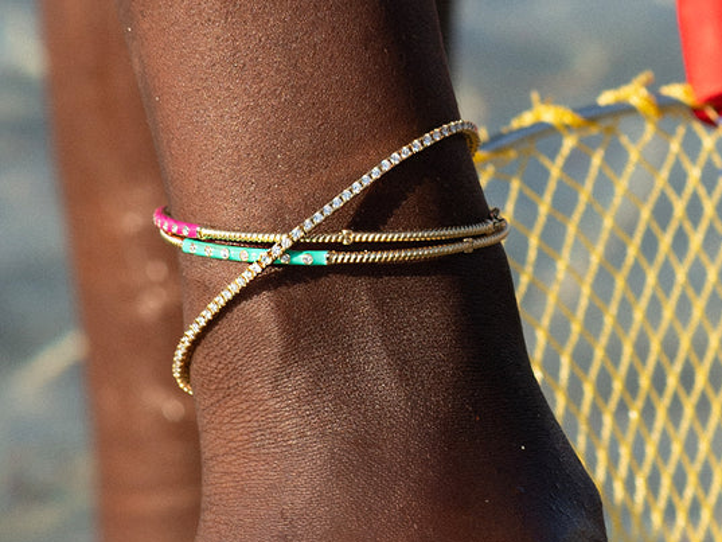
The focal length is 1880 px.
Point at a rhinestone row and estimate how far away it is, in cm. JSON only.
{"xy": [301, 233], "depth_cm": 32.9}
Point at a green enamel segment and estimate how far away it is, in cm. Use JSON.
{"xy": [253, 253], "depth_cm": 32.9}
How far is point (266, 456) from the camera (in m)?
0.335
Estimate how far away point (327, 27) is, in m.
0.327
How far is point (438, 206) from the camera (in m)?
0.345
